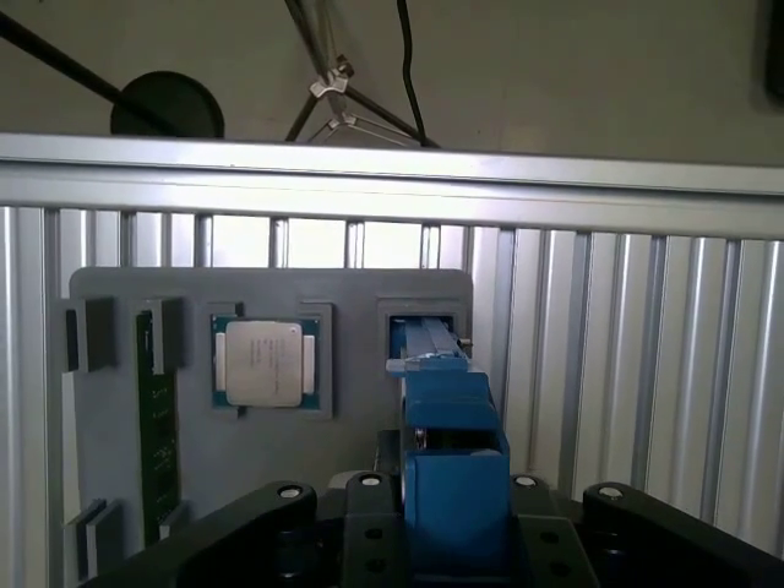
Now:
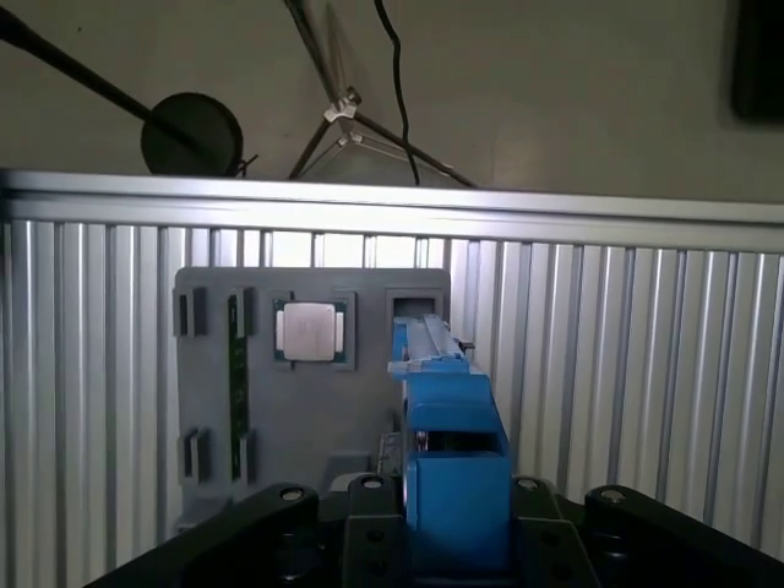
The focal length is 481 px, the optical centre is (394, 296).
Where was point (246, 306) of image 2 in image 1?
[170, 326]
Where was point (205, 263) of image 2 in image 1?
[116, 263]
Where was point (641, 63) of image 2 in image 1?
[665, 40]
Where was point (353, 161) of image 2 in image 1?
hidden
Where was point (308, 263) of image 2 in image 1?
[265, 263]
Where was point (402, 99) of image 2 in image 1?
[401, 80]
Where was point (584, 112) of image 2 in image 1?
[603, 94]
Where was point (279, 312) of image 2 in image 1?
[220, 335]
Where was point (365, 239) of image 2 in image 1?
[348, 227]
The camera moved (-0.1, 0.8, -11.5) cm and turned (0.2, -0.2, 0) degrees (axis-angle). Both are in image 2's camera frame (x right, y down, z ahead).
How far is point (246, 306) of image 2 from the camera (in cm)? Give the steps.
Same point in image 1: (170, 326)
Lens distortion: small
Corrected for the turn = (170, 326) rotated by (-0.2, 0.2, 0) degrees = (172, 328)
Shift in x = 172 − 246 = -74 px
Pixels from centre = 172 − 394 = -222 px
Depth = (focal length × move right − pixels from centre × move ahead) / shift = (481 × (-0.1) − (-222) × (-11.5)) / (-74) = (-48.1 − 2553) / (-74) = -2601.1 / (-74) = 35.1 cm
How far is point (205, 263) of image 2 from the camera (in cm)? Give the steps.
Same point in image 1: (116, 263)
Lens distortion: small
Corrected for the turn = (116, 263) rotated by (-0.2, 0.2, 0) degrees = (118, 265)
Shift in x = 118 − 205 = -87 px
Pixels from centre = 118 − 394 = -276 px
Depth = (focal length × move right − pixels from centre × move ahead) / shift = (481 × (-0.1) − (-276) × (-11.5)) / (-87) = (-48.1 − 3174) / (-87) = -3222.1 / (-87) = 37.0 cm
